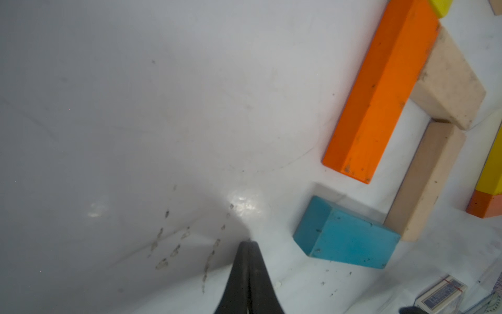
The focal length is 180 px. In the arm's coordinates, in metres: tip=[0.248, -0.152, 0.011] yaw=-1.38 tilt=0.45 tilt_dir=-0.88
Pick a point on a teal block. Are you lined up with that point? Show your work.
Teal block: pixel (350, 239)
Where the gripper would land: (247, 249)
Error right in the image ≈ 0.061 m
Error up in the image ≈ -0.002 m
Image right, in the arm's axes = (cos(yaw), sin(yaw)) = (cos(-1.38), sin(-1.38)) = (0.190, -0.982)
Image up, in the arm's axes = (-sin(yaw), cos(yaw)) = (0.982, 0.190)
Move = error right × image right + error up × image up = 0.061 × (0.190, -0.982) + (-0.002) × (0.982, 0.190) = (0.010, -0.060) m
Target = tip + move = (0.248, -0.152) + (0.010, -0.060) = (0.258, -0.212) m
Length of the move = √(0.010² + (-0.060)²) = 0.061 m
Lined up (within 0.02 m)? 0.061 ≥ 0.02, so no
